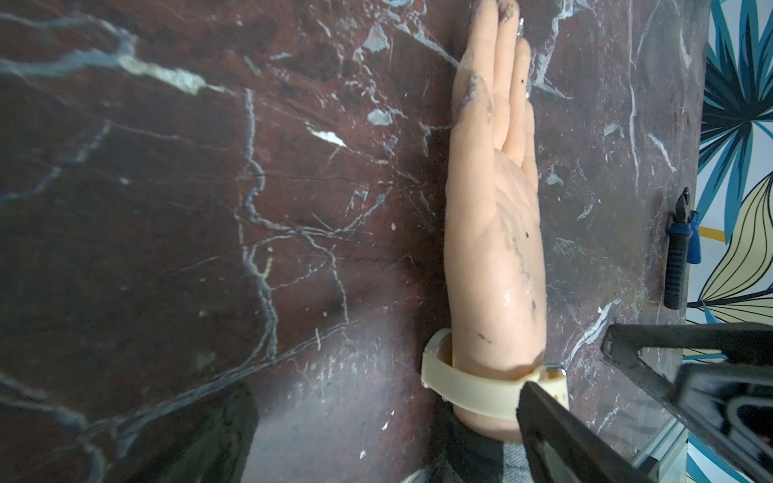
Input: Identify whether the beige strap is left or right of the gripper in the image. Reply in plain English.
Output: The beige strap is positioned to the gripper's right.
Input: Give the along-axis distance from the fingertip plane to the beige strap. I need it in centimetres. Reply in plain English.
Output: The fingertips would come level with the beige strap after a forward move of 1.2 cm.
